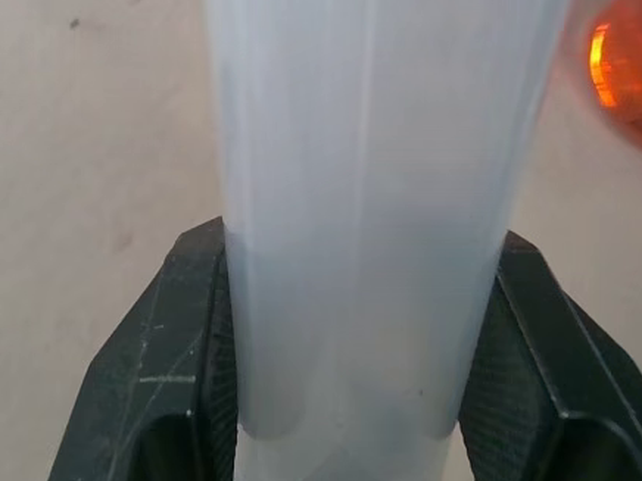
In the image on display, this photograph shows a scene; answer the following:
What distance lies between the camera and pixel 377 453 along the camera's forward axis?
3.07 inches

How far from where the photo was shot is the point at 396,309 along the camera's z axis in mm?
65

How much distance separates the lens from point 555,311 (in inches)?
2.63

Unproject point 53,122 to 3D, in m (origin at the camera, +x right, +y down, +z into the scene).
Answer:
(-0.069, -0.030, 0.144)

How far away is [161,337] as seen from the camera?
63mm

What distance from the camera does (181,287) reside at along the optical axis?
67mm

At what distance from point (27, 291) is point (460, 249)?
10.7 centimetres

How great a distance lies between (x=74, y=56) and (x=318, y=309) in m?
0.123

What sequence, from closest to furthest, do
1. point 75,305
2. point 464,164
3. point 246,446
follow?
1. point 464,164
2. point 246,446
3. point 75,305

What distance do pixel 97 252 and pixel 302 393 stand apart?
0.276 feet

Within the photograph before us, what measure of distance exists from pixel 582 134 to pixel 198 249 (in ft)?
0.490

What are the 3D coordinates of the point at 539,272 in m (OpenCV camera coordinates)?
(0.026, 0.004, 0.071)

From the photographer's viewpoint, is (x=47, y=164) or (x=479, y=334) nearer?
(x=479, y=334)

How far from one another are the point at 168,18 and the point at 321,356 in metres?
0.128

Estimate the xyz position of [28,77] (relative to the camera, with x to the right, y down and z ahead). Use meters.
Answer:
(-0.078, -0.043, 0.146)

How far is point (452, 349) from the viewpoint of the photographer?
0.071 metres

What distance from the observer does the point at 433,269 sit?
63 mm

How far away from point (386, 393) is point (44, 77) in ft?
0.417

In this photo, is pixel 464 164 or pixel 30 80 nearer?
pixel 464 164

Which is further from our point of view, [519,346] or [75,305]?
[75,305]

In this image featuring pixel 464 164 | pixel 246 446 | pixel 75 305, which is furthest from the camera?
pixel 75 305

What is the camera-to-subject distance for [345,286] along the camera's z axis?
63mm

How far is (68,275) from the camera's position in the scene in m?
0.134
